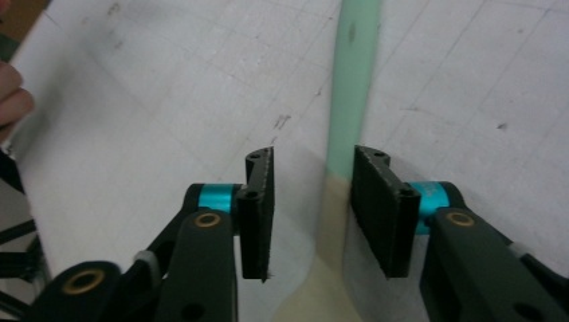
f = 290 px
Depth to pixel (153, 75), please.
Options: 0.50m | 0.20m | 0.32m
0.20m

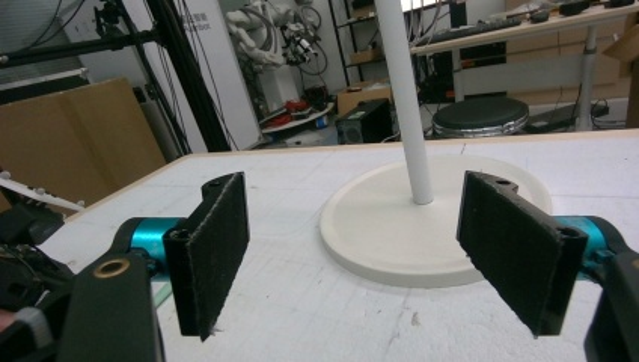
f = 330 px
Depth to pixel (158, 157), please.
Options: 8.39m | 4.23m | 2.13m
2.13m

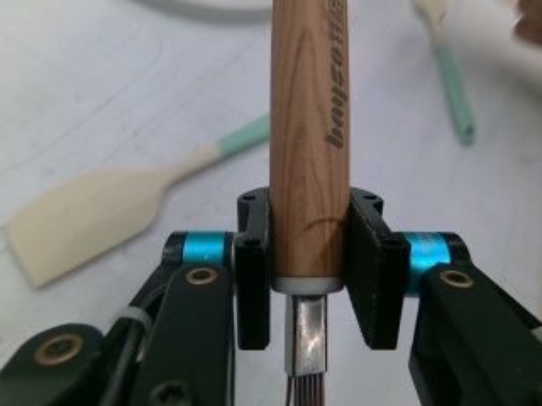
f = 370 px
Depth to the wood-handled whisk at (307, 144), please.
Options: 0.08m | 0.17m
0.08m

